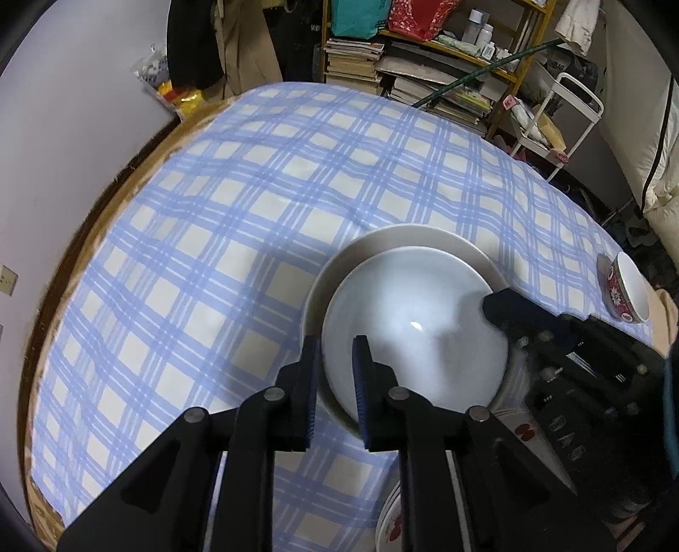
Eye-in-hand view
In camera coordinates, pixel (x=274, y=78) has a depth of 72.2 cm.
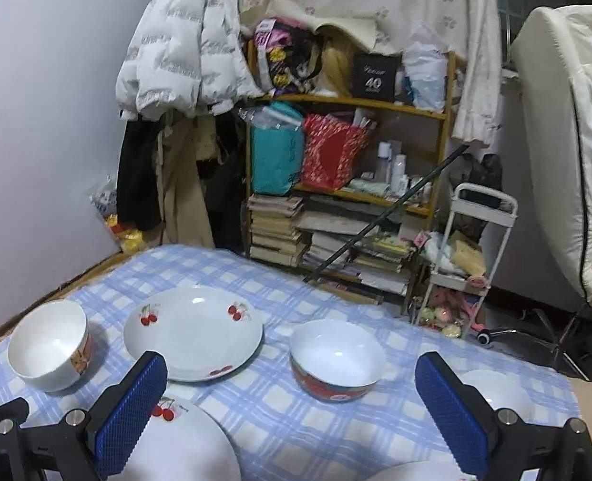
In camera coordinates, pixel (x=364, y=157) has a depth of 107.1 cm.
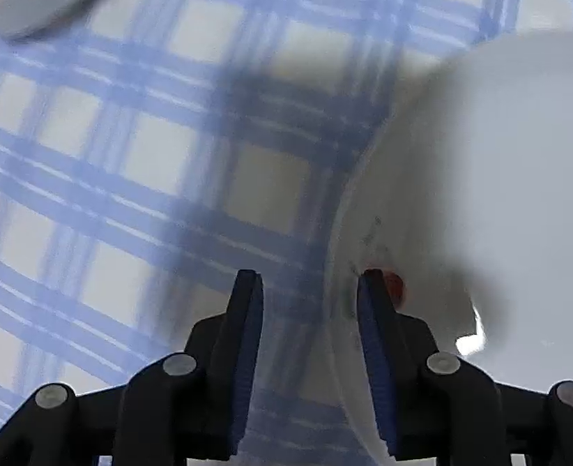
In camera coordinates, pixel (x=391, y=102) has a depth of 15.7 cm.
